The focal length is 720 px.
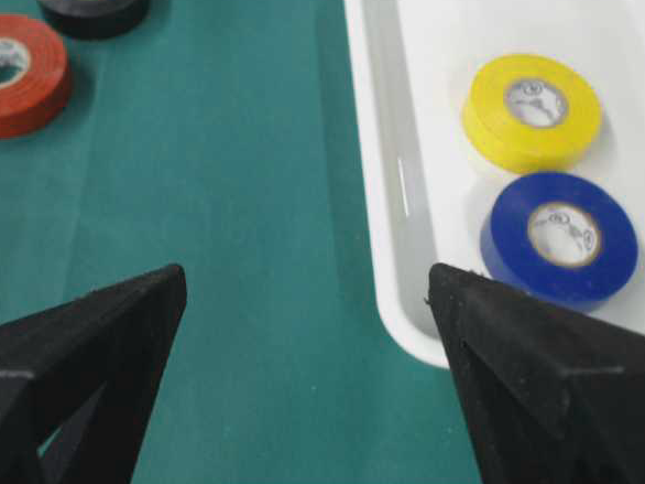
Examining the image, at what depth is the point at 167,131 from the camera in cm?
38.4

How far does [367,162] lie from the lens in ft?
1.104

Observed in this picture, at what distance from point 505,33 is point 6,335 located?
0.402 metres

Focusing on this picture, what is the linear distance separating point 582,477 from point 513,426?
0.039 m

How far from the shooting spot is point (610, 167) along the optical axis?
0.400m

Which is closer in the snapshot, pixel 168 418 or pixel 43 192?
pixel 168 418

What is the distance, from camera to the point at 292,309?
338 millimetres

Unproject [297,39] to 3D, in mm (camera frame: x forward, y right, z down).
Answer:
(427, -15, -120)

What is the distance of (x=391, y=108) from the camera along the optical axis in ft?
1.325

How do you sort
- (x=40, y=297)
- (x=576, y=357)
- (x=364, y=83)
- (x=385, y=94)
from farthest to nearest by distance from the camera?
(x=385, y=94) > (x=364, y=83) > (x=40, y=297) > (x=576, y=357)

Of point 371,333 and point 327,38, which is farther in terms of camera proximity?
point 327,38

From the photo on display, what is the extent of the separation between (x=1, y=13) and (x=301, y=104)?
0.555 ft

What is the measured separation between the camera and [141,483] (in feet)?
0.958

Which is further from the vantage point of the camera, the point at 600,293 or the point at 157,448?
the point at 600,293

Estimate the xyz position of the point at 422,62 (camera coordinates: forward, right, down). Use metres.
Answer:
(0.425, 0.059, -0.106)

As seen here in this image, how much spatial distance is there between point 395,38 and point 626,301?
20.1cm

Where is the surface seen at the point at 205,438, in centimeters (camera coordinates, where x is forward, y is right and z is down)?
(30.4, -5.0, 8.4)

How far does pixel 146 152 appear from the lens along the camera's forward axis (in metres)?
0.376

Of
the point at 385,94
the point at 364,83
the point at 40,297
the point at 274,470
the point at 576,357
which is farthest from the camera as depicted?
the point at 385,94

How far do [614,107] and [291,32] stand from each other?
0.196 meters

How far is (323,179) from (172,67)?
0.112 m

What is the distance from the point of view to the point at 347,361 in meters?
0.327

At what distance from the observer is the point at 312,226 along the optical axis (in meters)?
0.362
